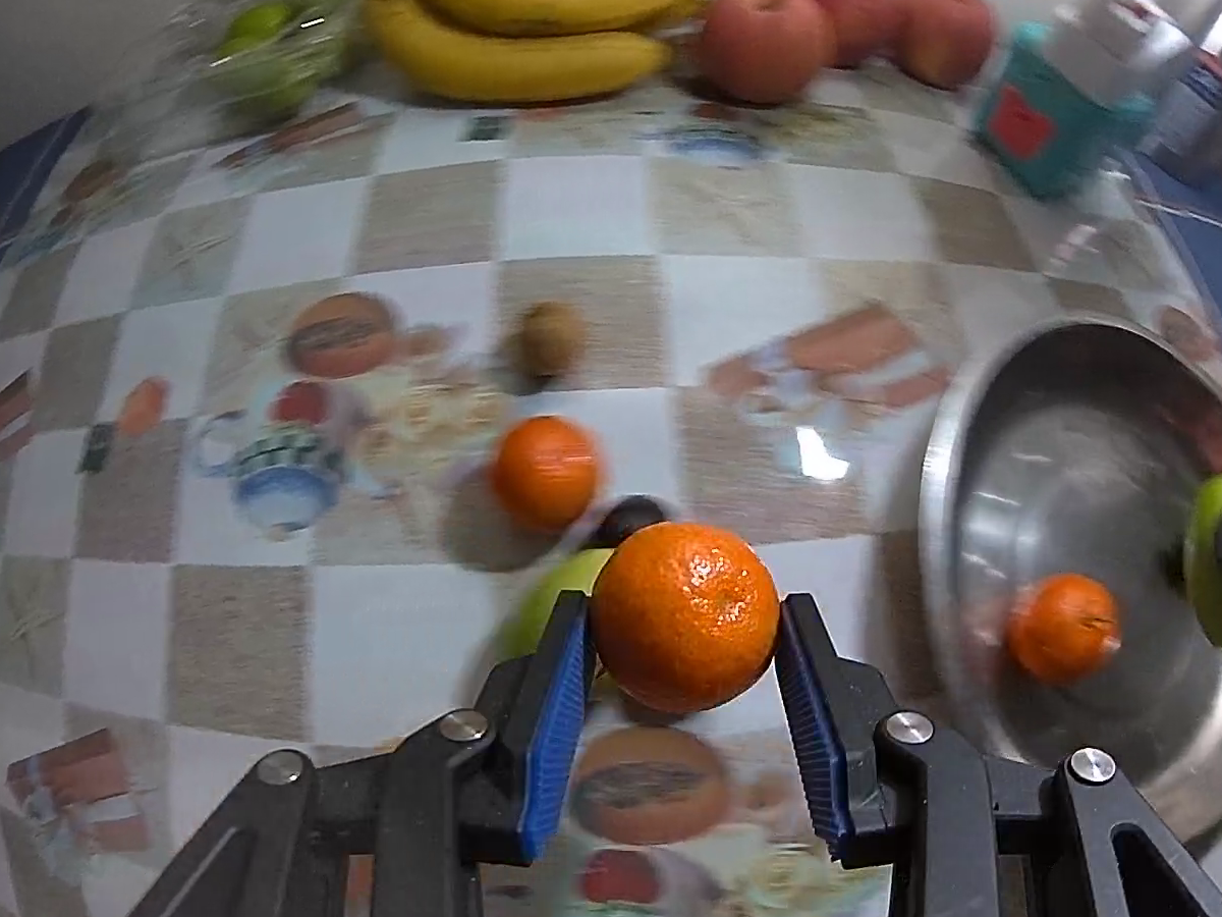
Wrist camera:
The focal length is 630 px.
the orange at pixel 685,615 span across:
3.5 centimeters
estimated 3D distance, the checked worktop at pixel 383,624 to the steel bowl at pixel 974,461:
21.9 centimeters
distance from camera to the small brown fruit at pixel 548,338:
20.9 centimeters
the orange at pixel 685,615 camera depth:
10.4 centimeters
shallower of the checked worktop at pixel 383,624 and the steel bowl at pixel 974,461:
the checked worktop
